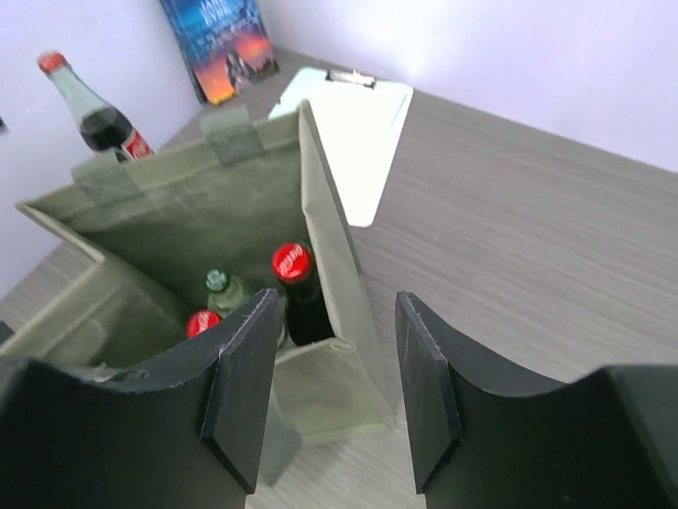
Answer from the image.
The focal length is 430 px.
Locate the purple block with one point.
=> This photo doesn't show any purple block.
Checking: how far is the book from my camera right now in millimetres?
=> 744 millimetres
